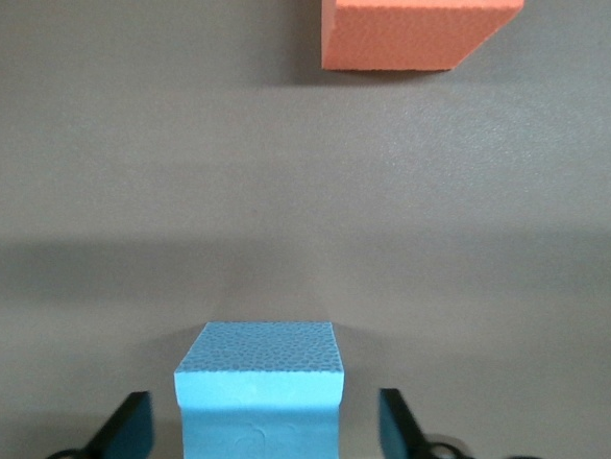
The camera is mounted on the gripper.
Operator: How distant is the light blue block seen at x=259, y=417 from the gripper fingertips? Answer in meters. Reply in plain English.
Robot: From the fingertips, the distance to the light blue block seen at x=259, y=417 comes to 0.026m.
